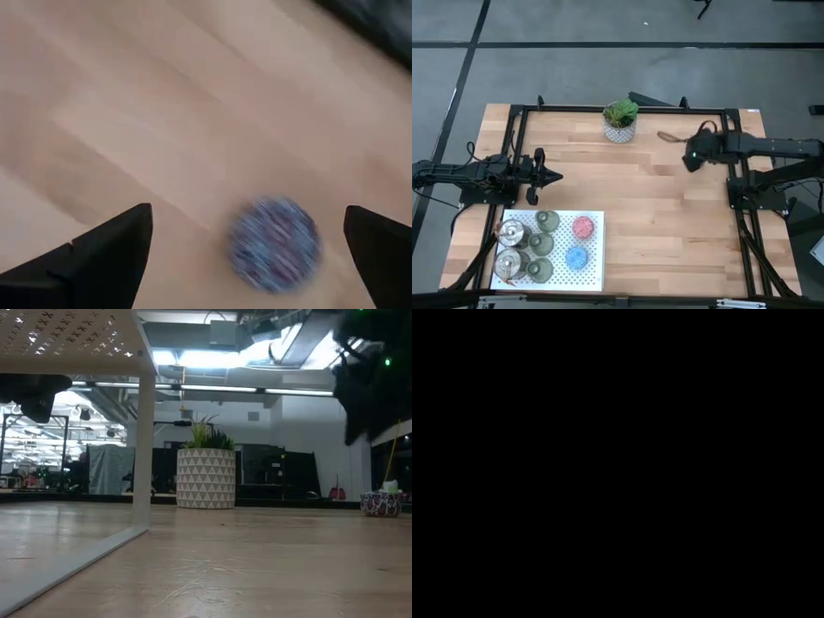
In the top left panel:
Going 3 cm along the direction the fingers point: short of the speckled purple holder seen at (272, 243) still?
Yep.
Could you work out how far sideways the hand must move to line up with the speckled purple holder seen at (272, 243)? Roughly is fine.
It comes to 2 cm to the right.
